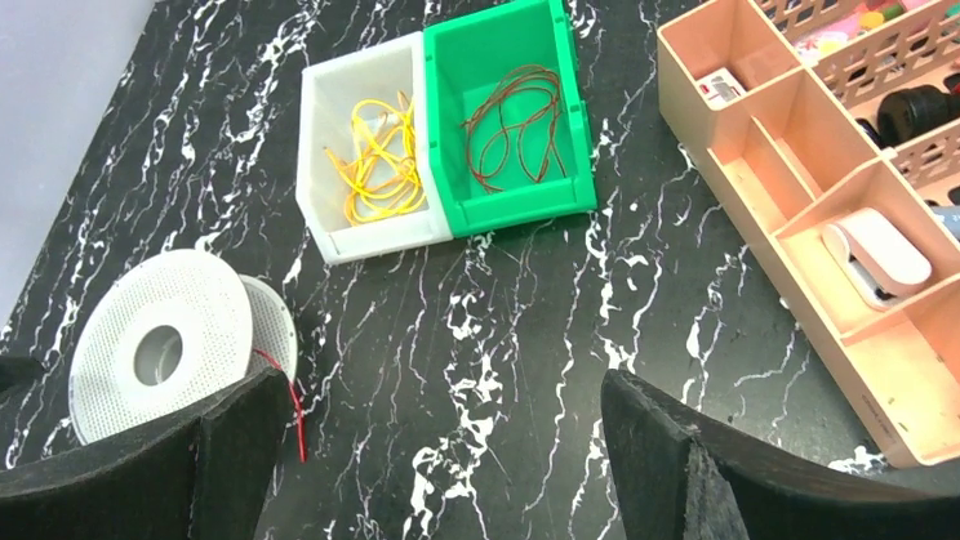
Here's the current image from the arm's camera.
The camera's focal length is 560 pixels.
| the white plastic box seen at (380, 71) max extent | 18.8 cm |
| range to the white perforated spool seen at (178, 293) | 49.7 cm |
